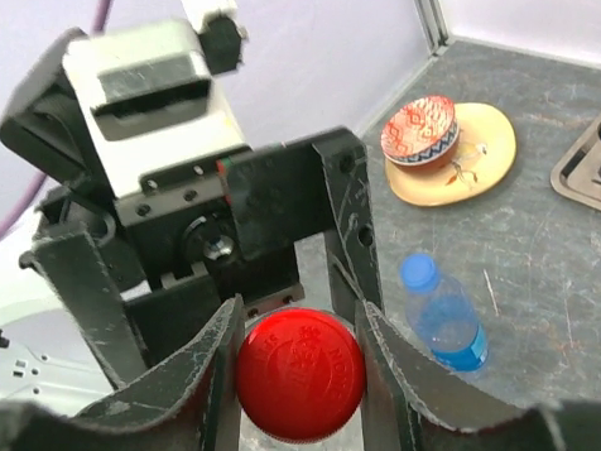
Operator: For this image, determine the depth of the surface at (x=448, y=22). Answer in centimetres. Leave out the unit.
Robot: 94.7
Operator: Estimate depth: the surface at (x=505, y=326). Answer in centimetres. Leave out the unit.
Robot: 58.3
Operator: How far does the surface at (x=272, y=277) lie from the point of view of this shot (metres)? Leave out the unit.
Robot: 0.253
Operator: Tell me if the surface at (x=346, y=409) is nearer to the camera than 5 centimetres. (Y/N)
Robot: N
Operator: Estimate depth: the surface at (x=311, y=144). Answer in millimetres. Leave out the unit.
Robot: 211
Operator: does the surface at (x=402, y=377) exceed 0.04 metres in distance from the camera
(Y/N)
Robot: Y
